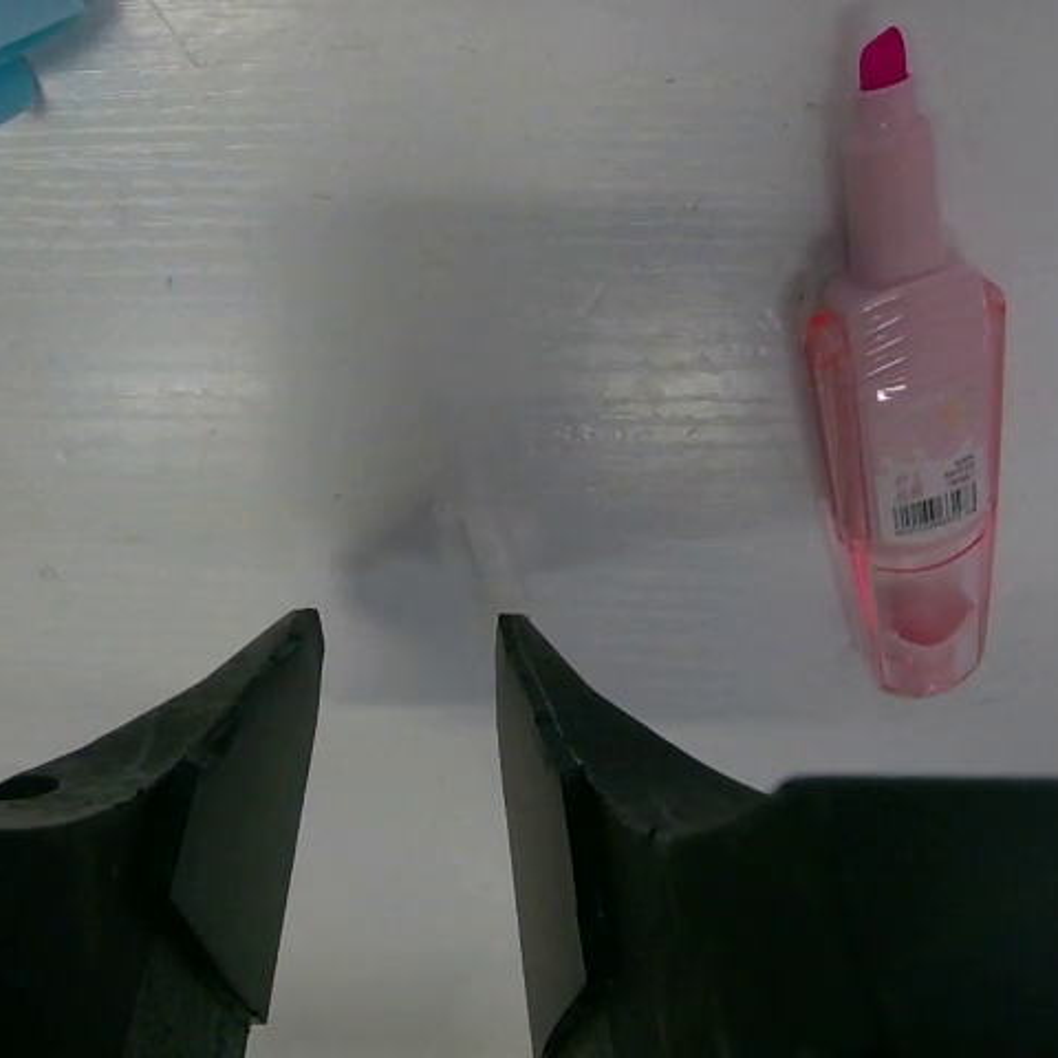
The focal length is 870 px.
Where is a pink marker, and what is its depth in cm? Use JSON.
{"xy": [907, 336], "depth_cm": 12.4}
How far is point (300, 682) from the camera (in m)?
0.130
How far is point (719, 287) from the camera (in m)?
0.130
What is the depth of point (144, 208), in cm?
12.3
